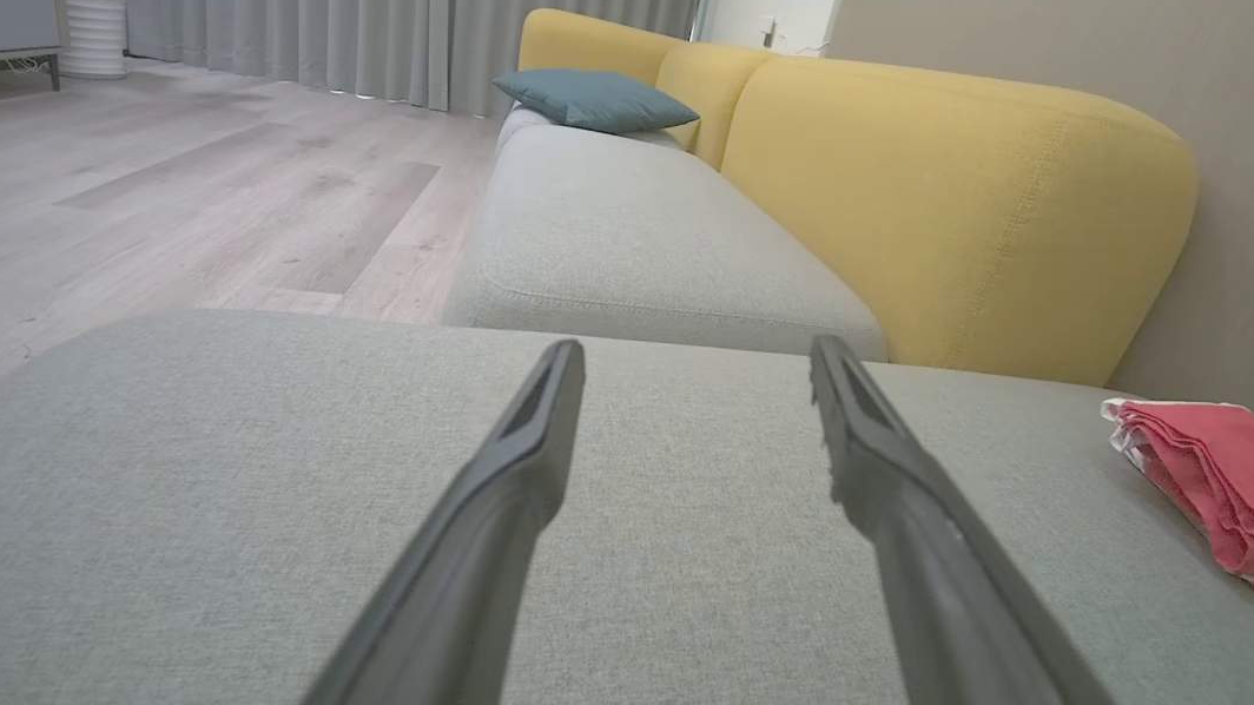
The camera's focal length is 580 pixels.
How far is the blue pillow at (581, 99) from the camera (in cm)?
179.5
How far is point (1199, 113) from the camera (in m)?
0.76
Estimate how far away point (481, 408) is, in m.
0.35
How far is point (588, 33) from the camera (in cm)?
268.6
